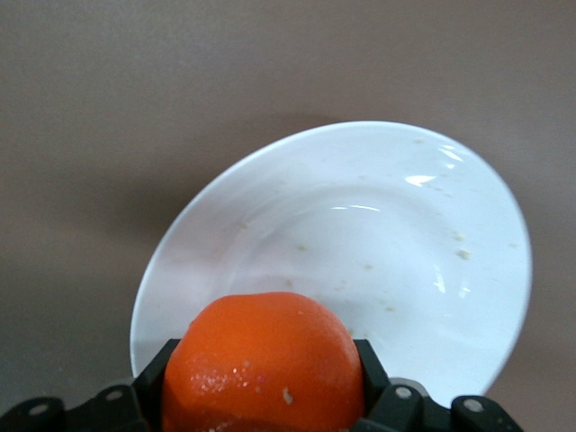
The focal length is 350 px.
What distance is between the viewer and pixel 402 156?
0.555 feet

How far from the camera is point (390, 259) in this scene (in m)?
0.204

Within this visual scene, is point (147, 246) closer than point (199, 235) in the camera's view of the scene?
No

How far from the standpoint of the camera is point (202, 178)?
183 mm

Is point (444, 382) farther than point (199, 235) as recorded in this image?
Yes

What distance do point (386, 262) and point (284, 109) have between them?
10.4 cm

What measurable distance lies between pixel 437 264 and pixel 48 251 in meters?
0.211

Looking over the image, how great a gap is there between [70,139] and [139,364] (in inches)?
4.50

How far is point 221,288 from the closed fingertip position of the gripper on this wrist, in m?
0.044

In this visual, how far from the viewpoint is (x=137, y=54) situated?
0.522 ft

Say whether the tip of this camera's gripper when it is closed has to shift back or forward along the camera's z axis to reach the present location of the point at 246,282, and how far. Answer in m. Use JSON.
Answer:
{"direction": "forward", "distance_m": 0.028}

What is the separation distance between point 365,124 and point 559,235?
0.650 ft

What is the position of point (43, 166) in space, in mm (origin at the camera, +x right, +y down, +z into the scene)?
(-117, -25, 163)

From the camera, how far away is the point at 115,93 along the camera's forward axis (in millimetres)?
162

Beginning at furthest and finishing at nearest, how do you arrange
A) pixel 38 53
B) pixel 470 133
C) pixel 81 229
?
pixel 470 133 → pixel 81 229 → pixel 38 53

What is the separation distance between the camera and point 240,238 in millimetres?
182

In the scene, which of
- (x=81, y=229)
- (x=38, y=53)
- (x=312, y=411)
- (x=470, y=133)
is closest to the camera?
(x=312, y=411)

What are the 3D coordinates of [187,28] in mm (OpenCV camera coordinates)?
(-48, -89, 161)

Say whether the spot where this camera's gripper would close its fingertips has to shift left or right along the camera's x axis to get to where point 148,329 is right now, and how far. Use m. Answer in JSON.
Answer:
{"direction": "left", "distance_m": 0.060}

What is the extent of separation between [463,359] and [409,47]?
0.184 metres

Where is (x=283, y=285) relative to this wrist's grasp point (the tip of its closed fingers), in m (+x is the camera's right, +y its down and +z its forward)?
(0.006, -0.025, 0.033)

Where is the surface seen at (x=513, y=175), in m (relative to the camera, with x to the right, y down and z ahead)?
(0.147, -0.030, 0.228)

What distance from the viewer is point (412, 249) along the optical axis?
0.202 metres

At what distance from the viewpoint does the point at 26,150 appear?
16.0 centimetres

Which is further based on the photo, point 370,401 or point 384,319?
point 384,319

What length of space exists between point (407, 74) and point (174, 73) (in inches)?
4.83

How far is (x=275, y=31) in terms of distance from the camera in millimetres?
170
